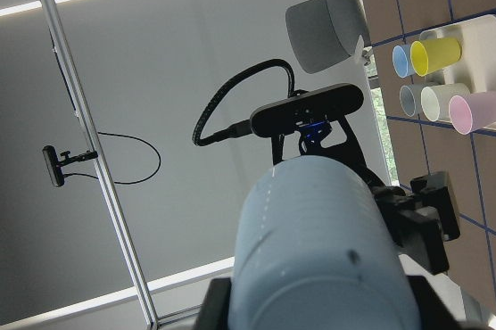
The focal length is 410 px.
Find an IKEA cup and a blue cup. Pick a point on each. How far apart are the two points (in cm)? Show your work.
IKEA cup: pixel (476, 111), depth ≈ 76.8 cm
Blue cup: pixel (401, 53), depth ≈ 97.1 cm
Gap in the image plane ≈ 17.4 cm
Depth gap = 97.1 − 76.8 = 20.3 cm
Distance = √(gap in the image plane² + depth gap²) = √(17.4² + 20.3²) = 26.7 cm
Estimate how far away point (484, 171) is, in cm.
91.8
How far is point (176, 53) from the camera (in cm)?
239.7
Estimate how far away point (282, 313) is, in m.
0.115
